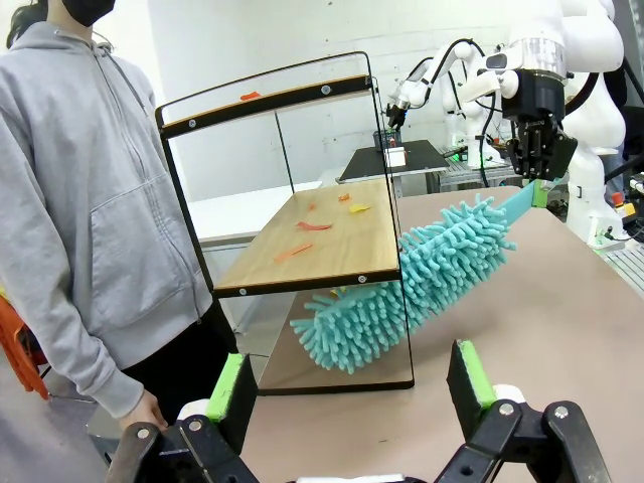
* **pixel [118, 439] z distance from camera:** 85.5 cm
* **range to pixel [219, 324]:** 75.4 cm
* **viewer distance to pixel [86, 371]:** 39.2 cm
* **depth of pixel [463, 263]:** 39.4 cm
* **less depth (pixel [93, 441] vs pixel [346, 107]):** pixel [93, 441]
